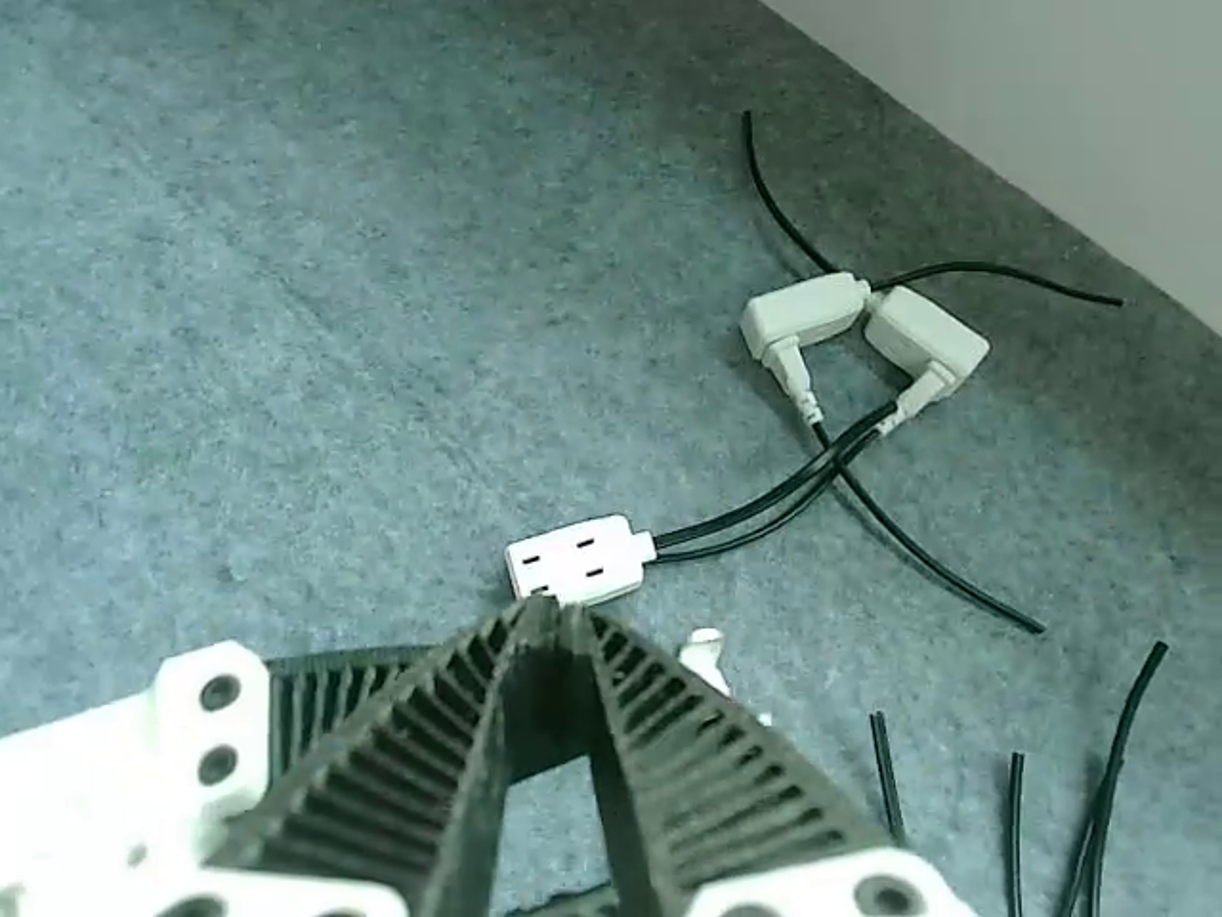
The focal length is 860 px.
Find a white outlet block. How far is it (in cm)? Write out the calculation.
Location: (575, 558)
Edges: (511, 584), (653, 545)
Apparent size = √((653 − 511)² + (584 − 545)²) = 147 px
Real size ≈ 5.6 cm
Depth = focal length × real size ÷ apparent size = 860 × 5.6 ÷ 147 = 32.8 cm
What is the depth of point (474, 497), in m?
0.359
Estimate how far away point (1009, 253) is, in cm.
43.5
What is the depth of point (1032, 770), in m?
0.345
